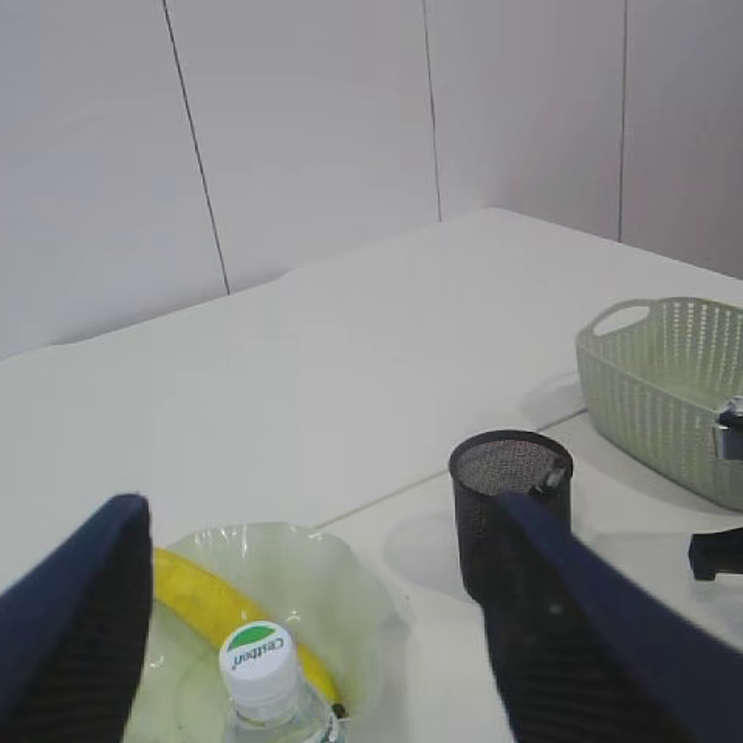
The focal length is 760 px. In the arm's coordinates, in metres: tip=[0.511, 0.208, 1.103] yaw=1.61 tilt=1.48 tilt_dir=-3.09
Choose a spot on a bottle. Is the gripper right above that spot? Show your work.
Bottle: at (277, 708)
Spot straight below the gripper: below the image
Error right in the image ≈ -0.036 m
Error up in the image ≈ 0.123 m
Image right, in the arm's axes = (cos(yaw), sin(yaw)) = (cos(1.61), sin(1.61)) = (-0.039, 0.999)
Image up, in the arm's axes = (-sin(yaw), cos(yaw)) = (-0.999, -0.039)
Move = error right × image right + error up × image up = -0.036 × (-0.039, 0.999) + 0.123 × (-0.999, -0.039) = (-0.121, -0.041) m
Target = tip + move = (0.511, 0.208) + (-0.121, -0.041) = (0.390, 0.167) m
Distance to move = √((-0.121)² + (-0.041)²) = 0.128 m
Lined up (within 0.02 m)? 0.128 ≥ 0.02, so no
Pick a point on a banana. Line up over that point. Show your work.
Banana: at (202, 599)
Spot straight below the gripper: below the image
Error right in the image ≈ -0.111 m
Error up in the image ≈ 0.304 m
Image right, in the arm's axes = (cos(yaw), sin(yaw)) = (cos(1.61), sin(1.61)) = (-0.039, 0.999)
Image up, in the arm's axes = (-sin(yaw), cos(yaw)) = (-0.999, -0.039)
Move = error right × image right + error up × image up = -0.111 × (-0.039, 0.999) + 0.304 × (-0.999, -0.039) = (-0.299, -0.123) m
Target = tip + move = (0.511, 0.208) + (-0.299, -0.123) = (0.212, 0.085) m
Distance to move = √((-0.299)² + (-0.123)²) = 0.323 m
Already lined up (within 0.02 m)? 0.323 ≥ 0.02, so no
